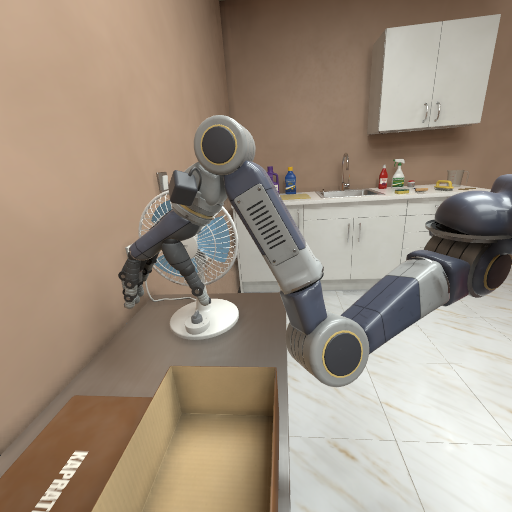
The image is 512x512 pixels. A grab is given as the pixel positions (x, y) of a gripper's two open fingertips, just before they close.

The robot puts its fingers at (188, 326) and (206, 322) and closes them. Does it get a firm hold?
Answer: No

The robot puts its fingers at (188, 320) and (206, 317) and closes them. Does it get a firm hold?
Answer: Yes

